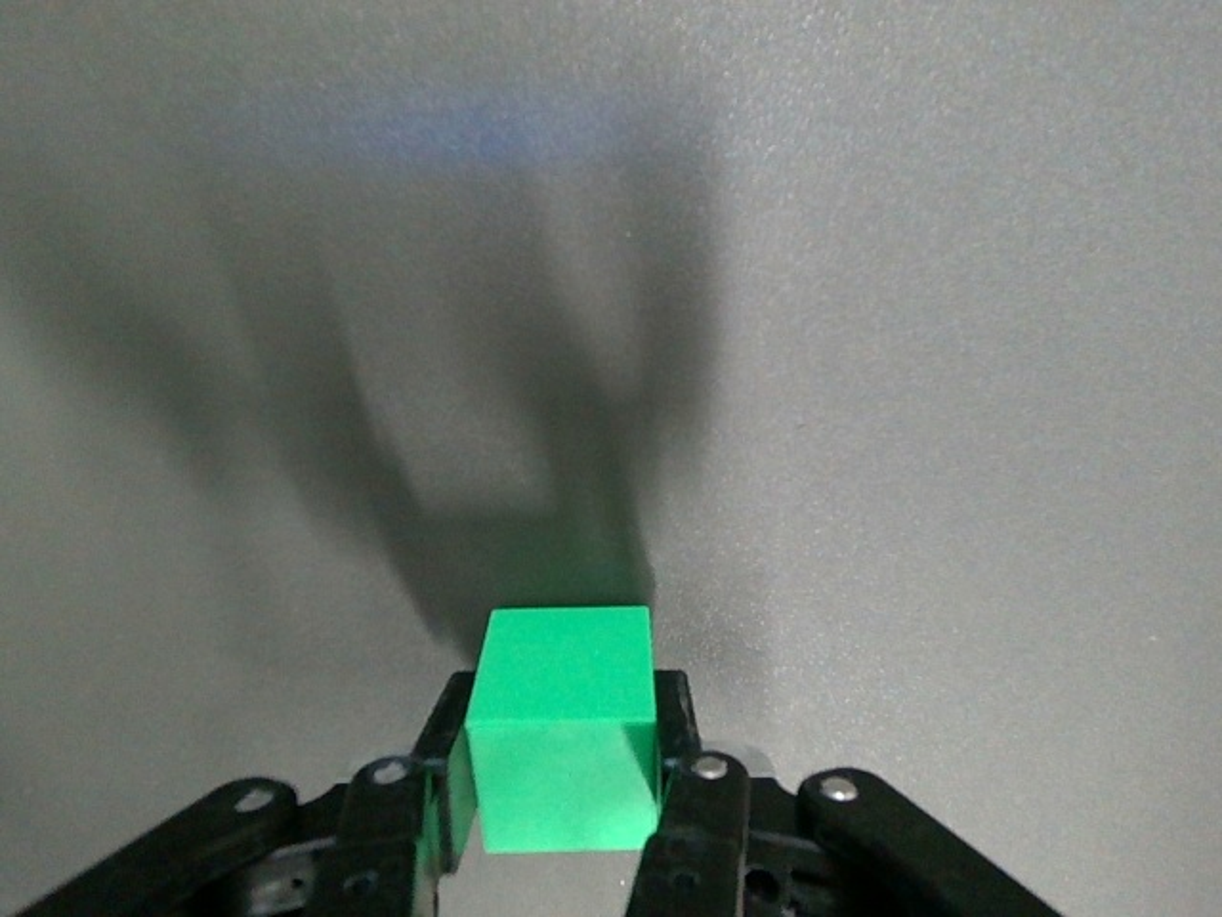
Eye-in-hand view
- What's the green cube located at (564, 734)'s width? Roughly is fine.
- 34 mm
